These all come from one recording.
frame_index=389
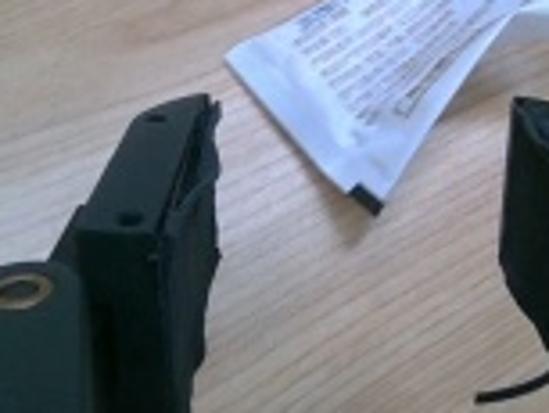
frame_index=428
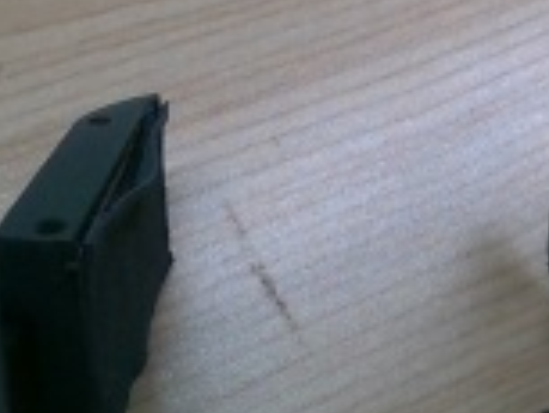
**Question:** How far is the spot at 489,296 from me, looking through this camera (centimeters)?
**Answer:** 11.0

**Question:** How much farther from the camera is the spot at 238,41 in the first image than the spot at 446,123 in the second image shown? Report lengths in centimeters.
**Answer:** 3.5

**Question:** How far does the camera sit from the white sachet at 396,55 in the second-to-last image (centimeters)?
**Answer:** 15.4

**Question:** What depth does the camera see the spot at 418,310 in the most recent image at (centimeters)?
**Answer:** 10.9

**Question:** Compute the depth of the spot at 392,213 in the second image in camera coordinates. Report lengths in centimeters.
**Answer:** 11.3

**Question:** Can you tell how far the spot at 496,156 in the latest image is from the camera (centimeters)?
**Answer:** 11.8

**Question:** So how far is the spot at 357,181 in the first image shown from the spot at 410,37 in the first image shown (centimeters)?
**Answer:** 3.4

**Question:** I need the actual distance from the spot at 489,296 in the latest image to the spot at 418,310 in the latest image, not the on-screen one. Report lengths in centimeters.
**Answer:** 1.1

